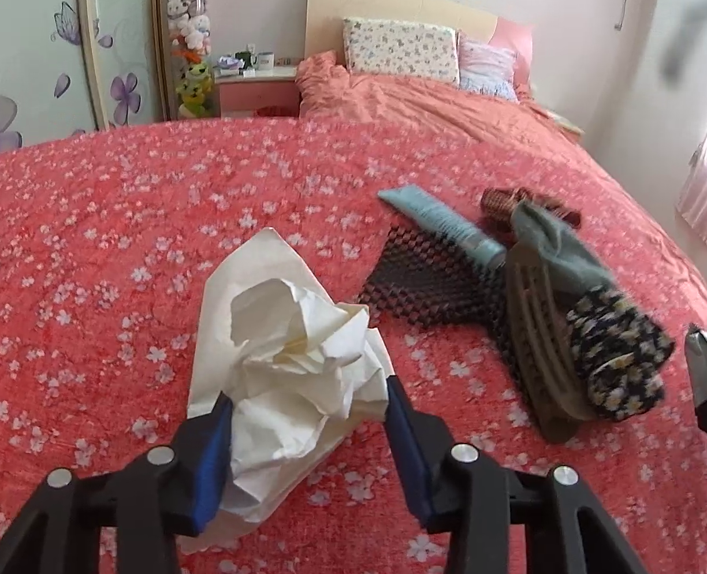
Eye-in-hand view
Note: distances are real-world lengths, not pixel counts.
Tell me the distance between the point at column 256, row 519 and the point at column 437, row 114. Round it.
About 149 cm apart.
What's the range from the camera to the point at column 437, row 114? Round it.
Roughly 130 cm.
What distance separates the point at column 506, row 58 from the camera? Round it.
I'd say 175 cm.
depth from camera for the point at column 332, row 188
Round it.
About 26 cm from the camera.
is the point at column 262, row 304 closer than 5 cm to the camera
No.
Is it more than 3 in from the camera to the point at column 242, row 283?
Yes.
